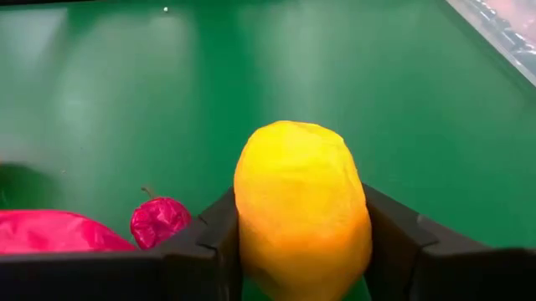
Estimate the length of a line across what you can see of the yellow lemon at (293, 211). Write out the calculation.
True span ≈ 3.8 cm
Endpoints: (238, 217), (365, 205)
Span in the image = √((365 - 238)² + (217 - 205)²) = 128 px
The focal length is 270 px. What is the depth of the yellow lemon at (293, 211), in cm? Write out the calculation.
Distance from the camera = focal length × true span / span in the image = 270 × 3.8 / 128 = 8.0 cm
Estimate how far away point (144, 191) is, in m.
0.135
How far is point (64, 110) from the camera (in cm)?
17.9
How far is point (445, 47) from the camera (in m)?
0.189
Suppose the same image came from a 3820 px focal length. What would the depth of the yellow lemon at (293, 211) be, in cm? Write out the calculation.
Distance from the camera = focal length × true span / span in the image = 3820 × 3.8 / 128 = 113.4 cm
